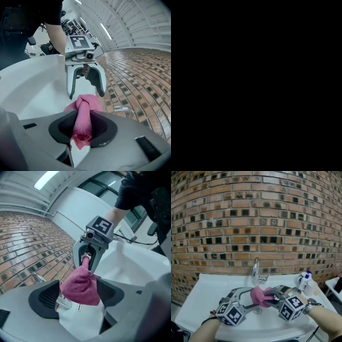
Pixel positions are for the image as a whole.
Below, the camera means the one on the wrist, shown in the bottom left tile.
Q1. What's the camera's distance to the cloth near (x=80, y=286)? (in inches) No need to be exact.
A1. 4 in.

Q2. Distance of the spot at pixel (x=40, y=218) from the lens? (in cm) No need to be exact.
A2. 75 cm.

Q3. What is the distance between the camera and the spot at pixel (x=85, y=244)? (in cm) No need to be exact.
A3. 15 cm.

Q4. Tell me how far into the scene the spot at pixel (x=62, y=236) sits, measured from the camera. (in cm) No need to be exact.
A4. 94 cm.

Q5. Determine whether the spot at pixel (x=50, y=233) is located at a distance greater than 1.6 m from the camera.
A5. No.

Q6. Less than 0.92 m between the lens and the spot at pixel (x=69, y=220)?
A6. No.

